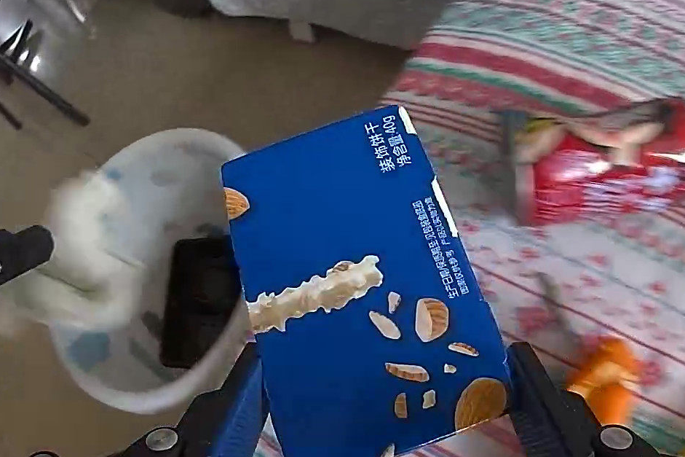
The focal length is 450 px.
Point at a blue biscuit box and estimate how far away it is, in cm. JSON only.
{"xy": [358, 286], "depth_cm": 10.9}
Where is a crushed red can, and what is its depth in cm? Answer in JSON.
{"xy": [613, 162], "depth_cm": 14.8}
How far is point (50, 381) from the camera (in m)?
0.566
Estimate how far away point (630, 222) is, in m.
0.184
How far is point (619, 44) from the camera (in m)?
0.222
